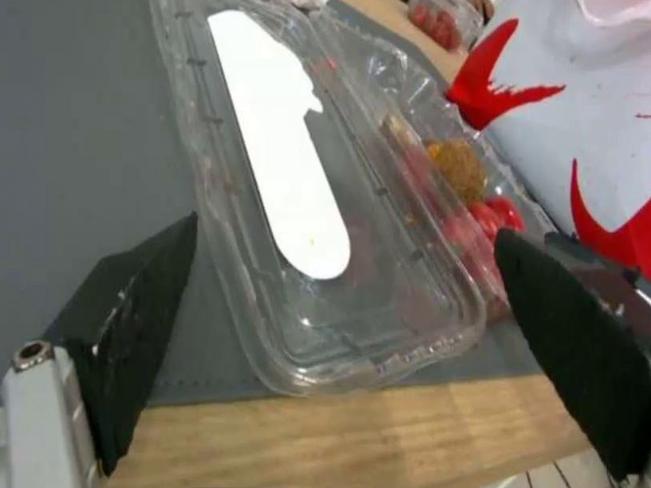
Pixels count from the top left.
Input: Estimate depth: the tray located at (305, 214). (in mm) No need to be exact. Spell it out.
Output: one hundred seventy-one millimetres
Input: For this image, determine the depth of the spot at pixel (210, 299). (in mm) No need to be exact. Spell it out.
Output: one hundred twenty-three millimetres
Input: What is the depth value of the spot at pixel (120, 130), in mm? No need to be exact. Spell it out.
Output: one hundred forty-four millimetres
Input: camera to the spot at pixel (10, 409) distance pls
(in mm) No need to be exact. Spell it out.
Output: sixty-two millimetres
